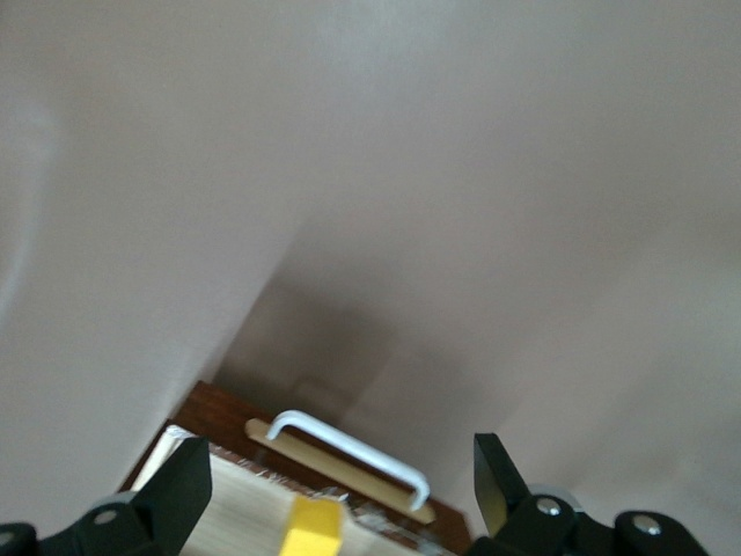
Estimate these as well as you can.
The displacement from the fingertips to the drawer seen at (226, 510) in the end-effector frame is 13.8cm left, 21.1cm down and 27.4cm forward.
With the gripper as reference, the block seen at (314, 527) sits to the left.
Measured from the fingertips, the handle seen at (349, 450) is 26.7cm away.
According to the wrist camera, the block seen at (314, 527) sits relative to the claw's center line at 20.3cm down.
The block seen at (314, 527) lies at roughly 42.0cm from the camera.
